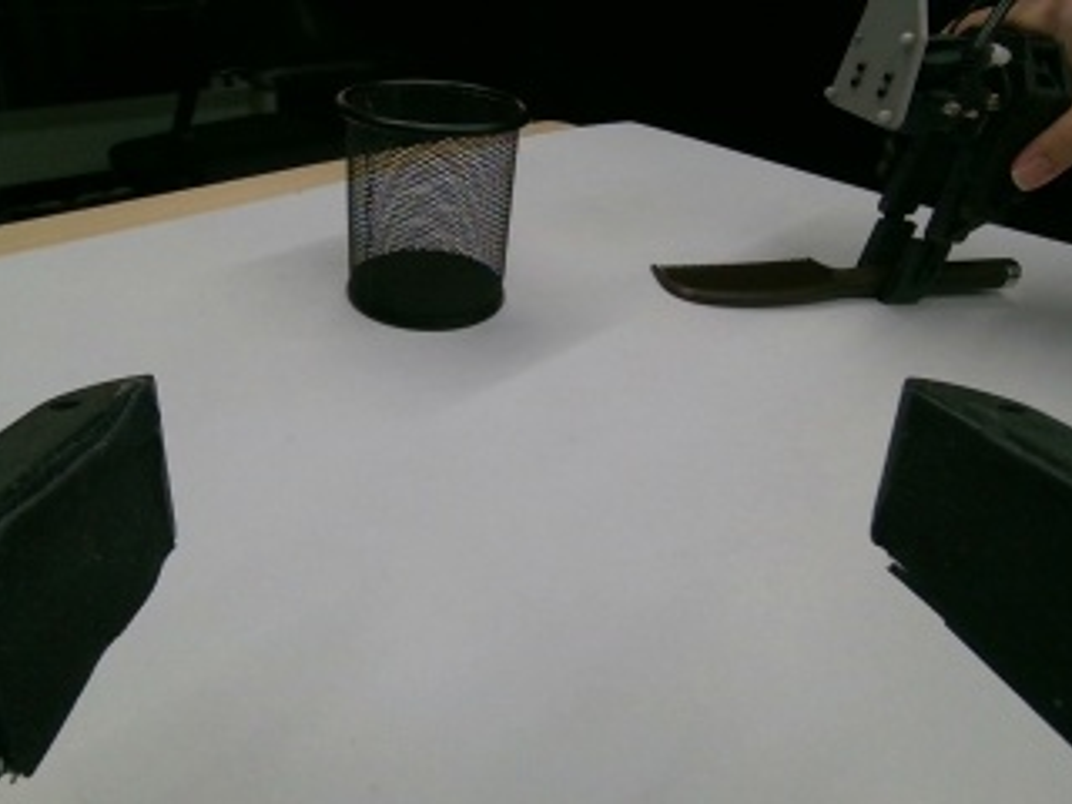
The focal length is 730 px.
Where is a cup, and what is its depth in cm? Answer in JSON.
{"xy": [433, 128], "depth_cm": 29.8}
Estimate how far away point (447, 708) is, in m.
0.196
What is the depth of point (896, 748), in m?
0.195
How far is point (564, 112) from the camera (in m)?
1.520
